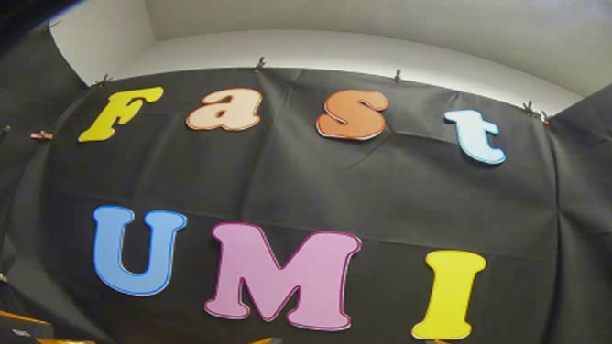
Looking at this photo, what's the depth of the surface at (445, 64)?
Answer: 133.3 centimetres.
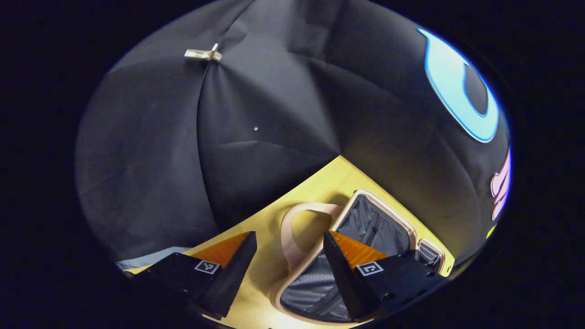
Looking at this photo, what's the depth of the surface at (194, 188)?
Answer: 41.3 centimetres.
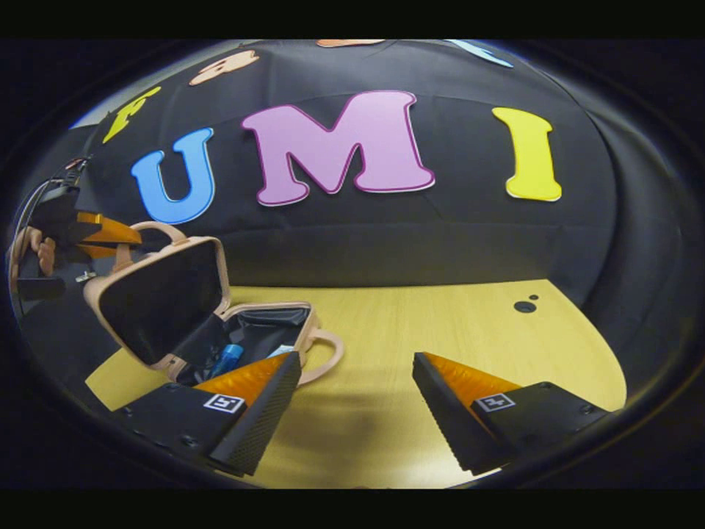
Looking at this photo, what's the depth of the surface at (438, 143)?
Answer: 33.7 centimetres.
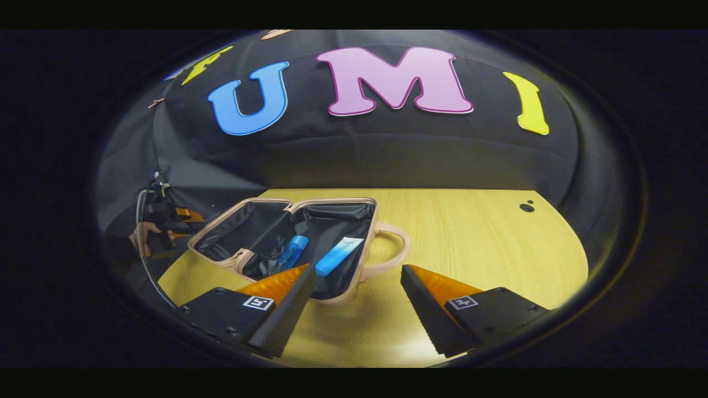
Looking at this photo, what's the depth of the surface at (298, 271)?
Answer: 13.1 centimetres.
